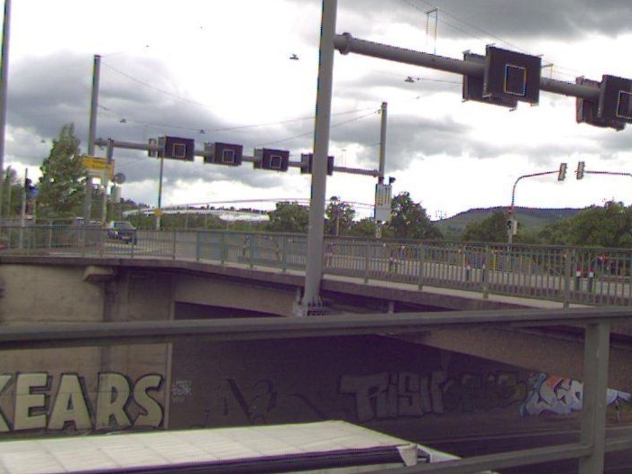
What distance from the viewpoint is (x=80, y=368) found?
1318 inches

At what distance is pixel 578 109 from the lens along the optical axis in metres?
25.6

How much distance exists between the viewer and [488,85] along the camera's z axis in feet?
75.7

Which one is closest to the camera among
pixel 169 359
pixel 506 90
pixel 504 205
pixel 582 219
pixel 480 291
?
pixel 480 291

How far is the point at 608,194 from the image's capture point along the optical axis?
70.1m

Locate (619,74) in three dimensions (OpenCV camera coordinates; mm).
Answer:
(8796, -4513, 25116)

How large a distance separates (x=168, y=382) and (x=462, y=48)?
1790cm

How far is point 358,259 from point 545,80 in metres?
8.38

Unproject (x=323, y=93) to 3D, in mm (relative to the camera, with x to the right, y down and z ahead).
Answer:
(206, -3281, 21065)

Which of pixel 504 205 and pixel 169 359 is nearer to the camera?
pixel 169 359

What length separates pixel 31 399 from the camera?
32.8m

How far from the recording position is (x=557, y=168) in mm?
53204

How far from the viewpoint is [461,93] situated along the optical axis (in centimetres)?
2360

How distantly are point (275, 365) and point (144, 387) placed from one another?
5385mm

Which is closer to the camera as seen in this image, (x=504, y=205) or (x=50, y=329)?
(x=50, y=329)

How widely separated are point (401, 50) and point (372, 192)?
37.6 meters

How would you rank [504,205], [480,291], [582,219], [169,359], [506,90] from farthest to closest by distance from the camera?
[582,219], [504,205], [169,359], [506,90], [480,291]

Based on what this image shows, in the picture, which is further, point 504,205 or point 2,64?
point 504,205

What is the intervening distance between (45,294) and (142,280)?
359 cm

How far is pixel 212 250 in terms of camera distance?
27643mm

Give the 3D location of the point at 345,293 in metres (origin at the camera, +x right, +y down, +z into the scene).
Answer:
(0.79, 1.38, 22.71)

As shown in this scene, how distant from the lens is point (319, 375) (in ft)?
124

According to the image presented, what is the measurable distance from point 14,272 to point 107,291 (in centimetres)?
336
